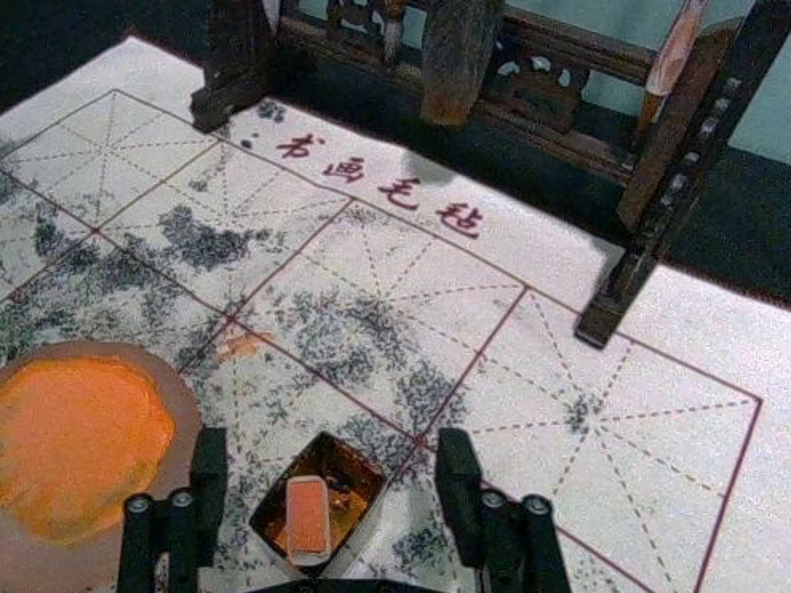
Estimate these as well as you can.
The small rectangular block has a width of 1.1 cm.
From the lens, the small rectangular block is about 15.8 cm away.
